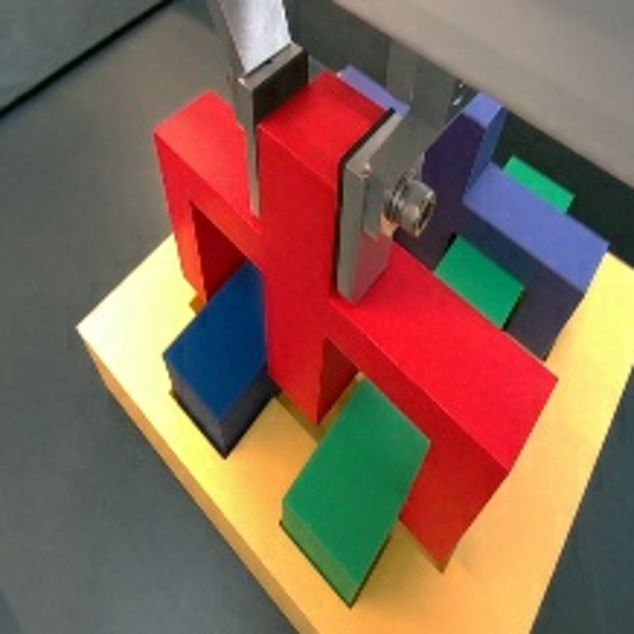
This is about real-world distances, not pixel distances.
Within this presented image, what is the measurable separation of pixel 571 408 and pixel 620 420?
0.288 ft

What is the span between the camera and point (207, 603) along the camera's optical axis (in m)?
0.228

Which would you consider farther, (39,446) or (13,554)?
(39,446)

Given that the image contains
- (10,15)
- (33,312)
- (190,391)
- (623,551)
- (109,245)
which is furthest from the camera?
(10,15)

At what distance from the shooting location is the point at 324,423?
0.728 ft

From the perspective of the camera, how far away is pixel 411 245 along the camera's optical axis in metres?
0.268

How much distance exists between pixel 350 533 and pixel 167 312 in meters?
0.132

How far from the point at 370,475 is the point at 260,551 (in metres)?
0.054

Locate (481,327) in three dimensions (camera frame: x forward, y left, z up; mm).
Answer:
(140, -49, -2)

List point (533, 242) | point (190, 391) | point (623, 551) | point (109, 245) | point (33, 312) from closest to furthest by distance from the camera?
1. point (190, 391)
2. point (533, 242)
3. point (623, 551)
4. point (33, 312)
5. point (109, 245)

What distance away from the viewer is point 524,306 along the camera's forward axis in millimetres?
233

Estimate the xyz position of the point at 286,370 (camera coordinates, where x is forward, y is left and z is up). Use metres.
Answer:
(0.188, 0.013, -0.017)

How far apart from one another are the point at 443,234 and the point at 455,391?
130mm

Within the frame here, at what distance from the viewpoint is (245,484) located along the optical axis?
7.97 inches

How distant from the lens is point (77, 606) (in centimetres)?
22.3

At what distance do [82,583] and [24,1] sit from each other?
0.375m

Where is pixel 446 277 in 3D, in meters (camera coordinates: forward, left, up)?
(0.225, -0.063, 0.014)

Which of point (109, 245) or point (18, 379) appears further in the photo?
point (109, 245)

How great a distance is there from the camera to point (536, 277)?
220 millimetres

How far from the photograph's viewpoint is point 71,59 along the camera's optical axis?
407 millimetres

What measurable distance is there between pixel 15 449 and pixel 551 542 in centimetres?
28.5

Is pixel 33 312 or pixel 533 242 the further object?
pixel 33 312

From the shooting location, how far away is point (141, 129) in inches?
14.95
